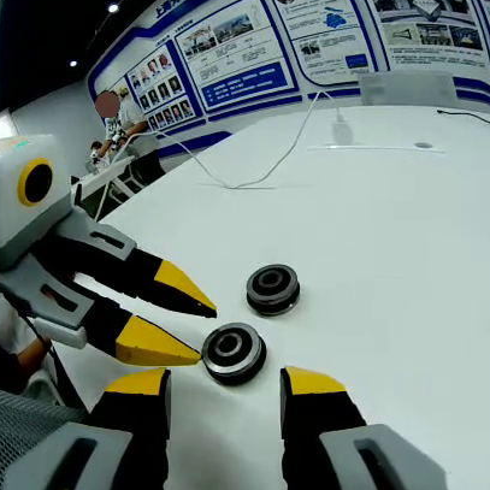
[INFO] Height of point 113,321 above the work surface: 3.1 inches.
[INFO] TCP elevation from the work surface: 1.6 inches.
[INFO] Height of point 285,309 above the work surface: 0.0 inches.
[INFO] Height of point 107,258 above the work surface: 3.8 inches.
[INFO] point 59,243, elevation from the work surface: 4.7 inches.
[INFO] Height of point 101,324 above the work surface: 3.2 inches.
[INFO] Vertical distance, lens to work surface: 6.2 inches.
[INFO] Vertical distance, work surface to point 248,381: 0.0 inches.
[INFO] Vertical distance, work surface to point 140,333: 2.7 inches.
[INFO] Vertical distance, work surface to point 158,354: 2.3 inches.
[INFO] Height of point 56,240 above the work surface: 4.8 inches.
